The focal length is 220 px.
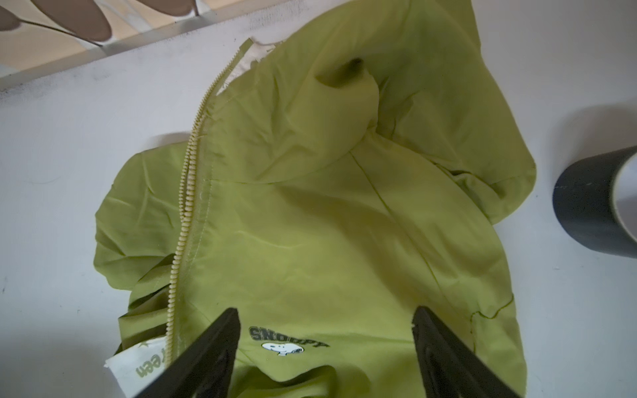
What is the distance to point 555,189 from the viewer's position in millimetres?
208

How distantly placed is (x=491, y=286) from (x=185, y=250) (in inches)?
8.86

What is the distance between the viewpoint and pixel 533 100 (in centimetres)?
22.1

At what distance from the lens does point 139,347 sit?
0.209 metres

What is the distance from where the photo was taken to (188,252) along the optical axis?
0.170 m

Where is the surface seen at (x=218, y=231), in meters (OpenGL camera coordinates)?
(-0.083, -0.027, -0.171)

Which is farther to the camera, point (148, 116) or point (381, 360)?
point (148, 116)

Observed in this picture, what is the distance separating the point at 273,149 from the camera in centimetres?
16.4

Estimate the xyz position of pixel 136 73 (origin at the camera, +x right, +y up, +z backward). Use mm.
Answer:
(-254, 151, -298)

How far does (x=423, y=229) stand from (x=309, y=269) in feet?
0.282

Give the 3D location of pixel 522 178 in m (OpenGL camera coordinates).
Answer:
(0.142, 0.010, -0.162)

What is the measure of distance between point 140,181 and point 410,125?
27.8cm

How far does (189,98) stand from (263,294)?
25.0 cm

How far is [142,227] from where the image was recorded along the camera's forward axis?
0.233 metres

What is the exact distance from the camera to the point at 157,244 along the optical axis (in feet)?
0.789

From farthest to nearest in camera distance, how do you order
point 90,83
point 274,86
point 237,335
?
1. point 90,83
2. point 274,86
3. point 237,335

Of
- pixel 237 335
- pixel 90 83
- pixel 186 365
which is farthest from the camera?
pixel 90 83

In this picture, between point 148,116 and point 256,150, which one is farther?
point 148,116

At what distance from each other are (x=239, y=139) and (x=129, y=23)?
1.014 ft

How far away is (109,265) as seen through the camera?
219 mm

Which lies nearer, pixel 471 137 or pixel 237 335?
pixel 237 335

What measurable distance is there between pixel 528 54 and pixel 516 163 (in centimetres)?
14.5

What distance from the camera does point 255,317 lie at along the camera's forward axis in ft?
0.556
